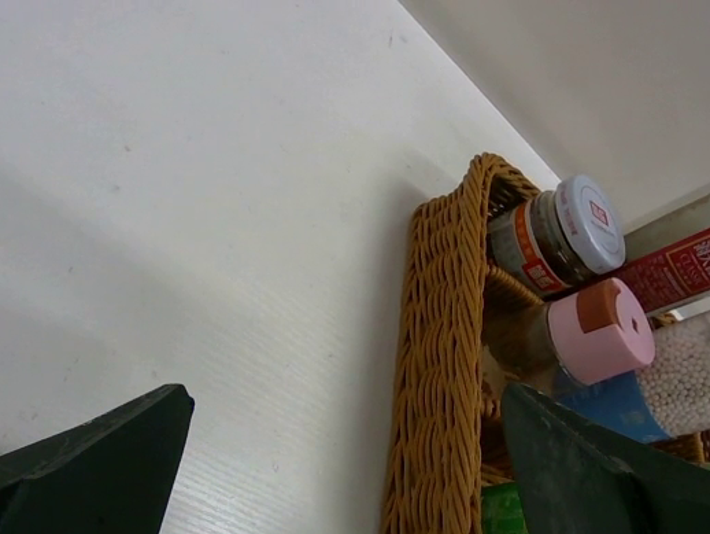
Q: Please report the left/right offset of the pink cap from the gripper. No need to be exact. Say it as you would aloud.
A: right: twelve centimetres
Q: The pink cap is how far from the camera? No need to be exact. Say it as you would aloud.
A: twenty-five centimetres
